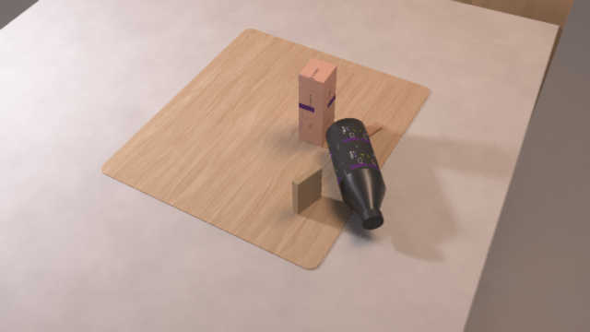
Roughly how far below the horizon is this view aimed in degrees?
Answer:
47 deg
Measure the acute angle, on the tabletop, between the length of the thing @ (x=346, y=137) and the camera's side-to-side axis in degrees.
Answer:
81 deg
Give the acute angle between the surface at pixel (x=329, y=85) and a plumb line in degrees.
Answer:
1 deg
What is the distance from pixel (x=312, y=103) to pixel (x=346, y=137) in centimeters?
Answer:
7.2cm
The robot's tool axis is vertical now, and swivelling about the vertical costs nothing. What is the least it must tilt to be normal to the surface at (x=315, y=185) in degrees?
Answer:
90 deg
